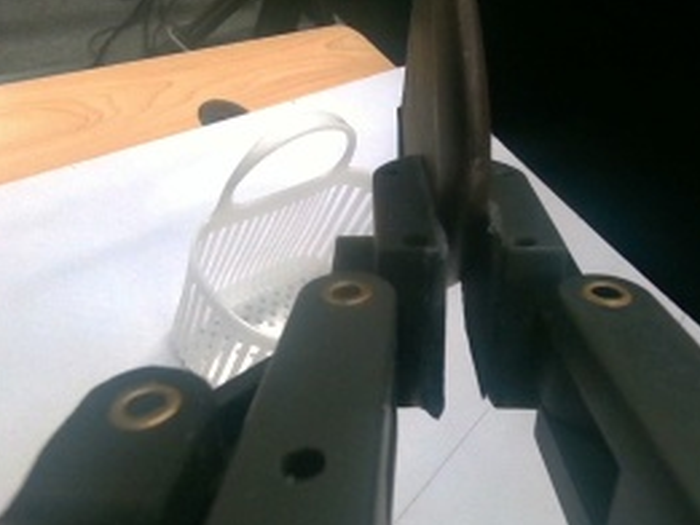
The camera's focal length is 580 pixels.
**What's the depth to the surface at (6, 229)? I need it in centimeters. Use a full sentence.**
As far as I can tell, the surface at (6, 229) is 34.8 cm from the camera.

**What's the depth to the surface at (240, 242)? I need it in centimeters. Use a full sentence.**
As far as I can tell, the surface at (240, 242) is 32.5 cm from the camera.

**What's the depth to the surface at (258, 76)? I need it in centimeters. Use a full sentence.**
As far as I can tell, the surface at (258, 76) is 55.2 cm from the camera.

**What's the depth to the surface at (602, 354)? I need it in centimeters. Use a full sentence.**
As far as I can tell, the surface at (602, 354) is 6.5 cm from the camera.

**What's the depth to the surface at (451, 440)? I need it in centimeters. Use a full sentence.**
As far as I can tell, the surface at (451, 440) is 37.3 cm from the camera.

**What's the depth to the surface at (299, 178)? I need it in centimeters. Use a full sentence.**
As far as I can tell, the surface at (299, 178) is 46.2 cm from the camera.

